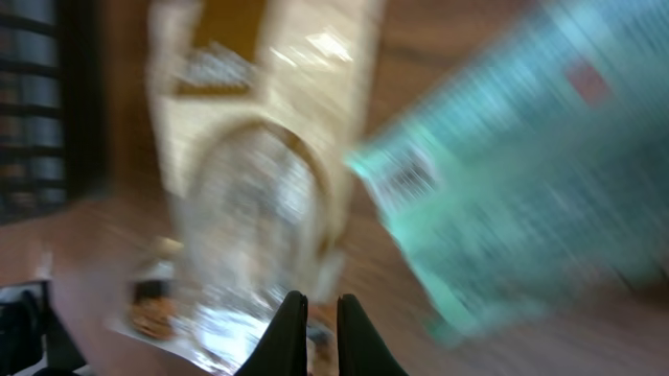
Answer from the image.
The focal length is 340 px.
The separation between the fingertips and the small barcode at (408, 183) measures 6 cm.
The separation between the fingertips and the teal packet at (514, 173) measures 7 cm.
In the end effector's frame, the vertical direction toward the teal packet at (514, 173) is up.
